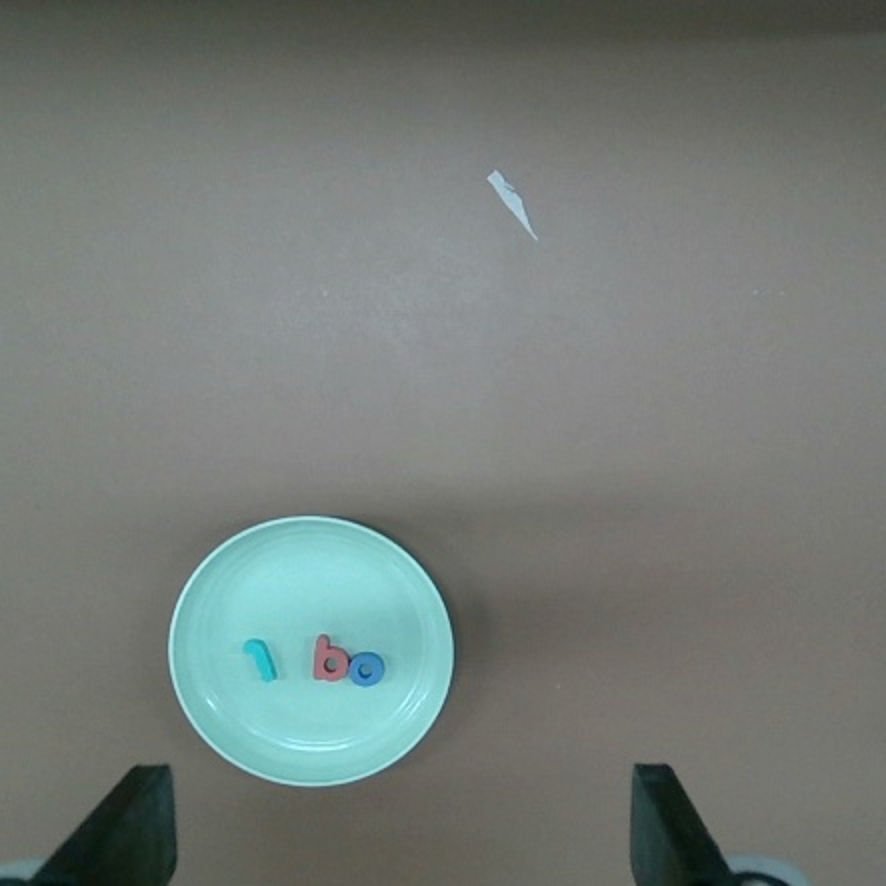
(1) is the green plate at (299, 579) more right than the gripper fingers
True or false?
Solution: False.
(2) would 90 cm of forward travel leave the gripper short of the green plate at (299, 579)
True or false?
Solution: False.
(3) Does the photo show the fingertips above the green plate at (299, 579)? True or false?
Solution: False.
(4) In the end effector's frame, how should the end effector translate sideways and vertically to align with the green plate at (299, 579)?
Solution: Left 10.1 cm and down 3.6 cm.
